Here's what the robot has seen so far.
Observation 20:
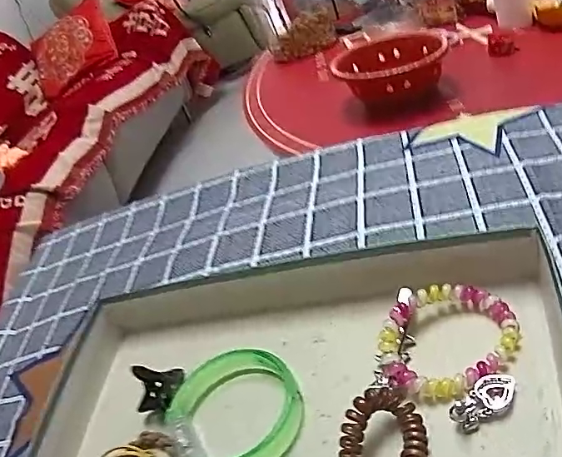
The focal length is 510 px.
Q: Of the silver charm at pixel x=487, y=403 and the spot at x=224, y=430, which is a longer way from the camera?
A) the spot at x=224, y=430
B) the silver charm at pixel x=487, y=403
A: A
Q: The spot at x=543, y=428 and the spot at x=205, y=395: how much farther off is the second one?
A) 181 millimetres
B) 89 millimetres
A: B
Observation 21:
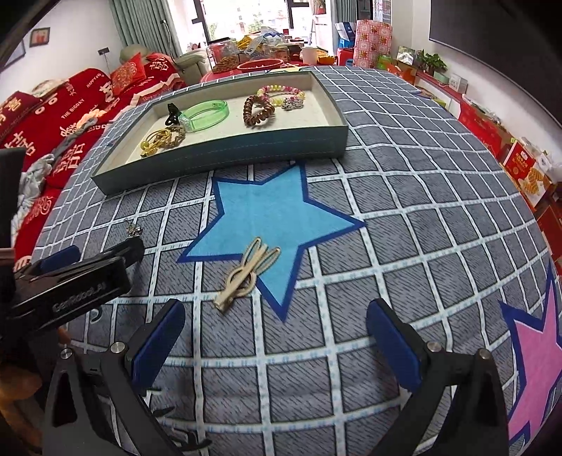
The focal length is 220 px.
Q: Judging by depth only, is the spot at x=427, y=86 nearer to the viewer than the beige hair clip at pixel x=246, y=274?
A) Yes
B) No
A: B
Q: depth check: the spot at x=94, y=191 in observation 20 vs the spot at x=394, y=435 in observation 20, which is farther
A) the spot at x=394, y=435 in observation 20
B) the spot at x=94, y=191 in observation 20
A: B
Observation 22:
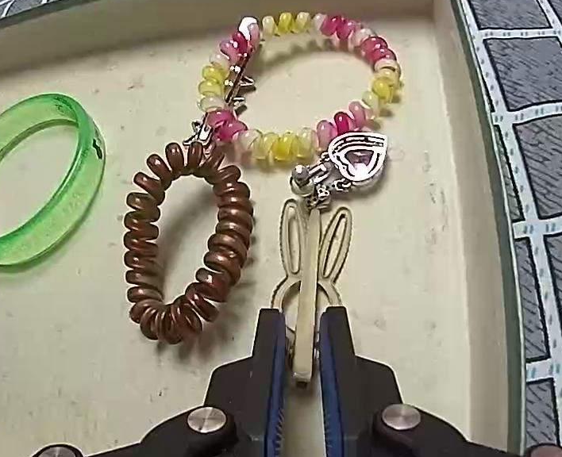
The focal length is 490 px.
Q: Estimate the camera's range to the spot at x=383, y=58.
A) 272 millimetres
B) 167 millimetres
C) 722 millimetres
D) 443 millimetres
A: B
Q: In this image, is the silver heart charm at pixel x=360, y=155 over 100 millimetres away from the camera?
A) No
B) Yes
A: B
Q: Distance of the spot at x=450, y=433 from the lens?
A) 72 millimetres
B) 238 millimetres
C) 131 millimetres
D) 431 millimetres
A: A
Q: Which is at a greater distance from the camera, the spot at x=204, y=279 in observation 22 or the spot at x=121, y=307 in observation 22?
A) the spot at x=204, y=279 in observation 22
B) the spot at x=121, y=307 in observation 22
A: B
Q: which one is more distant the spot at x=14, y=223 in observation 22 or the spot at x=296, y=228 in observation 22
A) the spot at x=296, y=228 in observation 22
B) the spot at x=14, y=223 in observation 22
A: B
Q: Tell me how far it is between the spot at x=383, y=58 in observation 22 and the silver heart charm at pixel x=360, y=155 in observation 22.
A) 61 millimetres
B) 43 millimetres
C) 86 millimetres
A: B
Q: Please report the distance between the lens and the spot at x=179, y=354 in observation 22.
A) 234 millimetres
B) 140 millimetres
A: B
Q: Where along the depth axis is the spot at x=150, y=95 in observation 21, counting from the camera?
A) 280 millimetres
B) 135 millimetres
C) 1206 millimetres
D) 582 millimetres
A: C
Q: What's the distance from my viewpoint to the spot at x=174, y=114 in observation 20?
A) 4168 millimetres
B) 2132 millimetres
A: B
